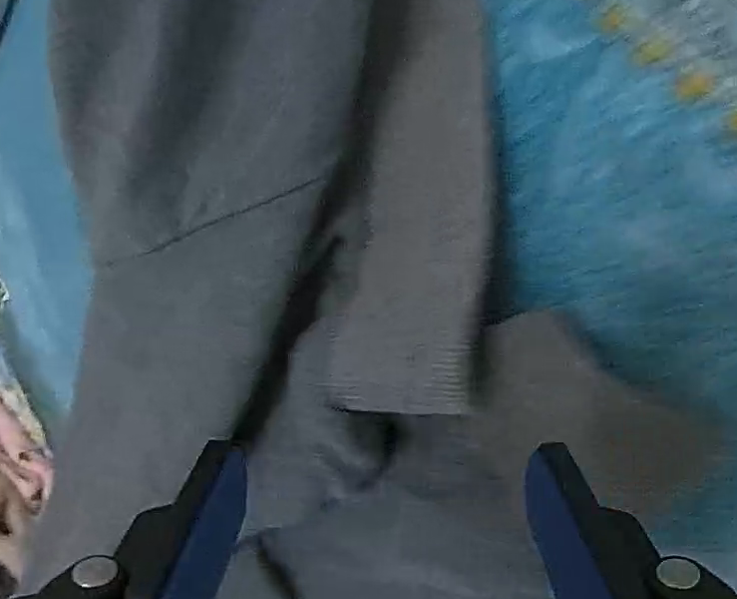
Query: Could you figure out which of the surface at (676,432) and the surface at (705,176) is farther away?
Result: the surface at (676,432)
Query: At what distance from the camera does the surface at (2,120) appear?
Result: around 41.5 centimeters
Query: Now find how far the surface at (49,200) is from the surface at (705,176).
Result: around 40.6 centimeters
Query: Is the surface at (103,594) farther from the camera than the surface at (1,77)? Return a boolean.
Result: false
Query: depth check: the surface at (472,430) vs the surface at (49,200), which is farther
Result: the surface at (49,200)
Query: Based on this photo, what's the distance between the surface at (103,594) and the surface at (676,432)?
Result: around 16.5 centimeters
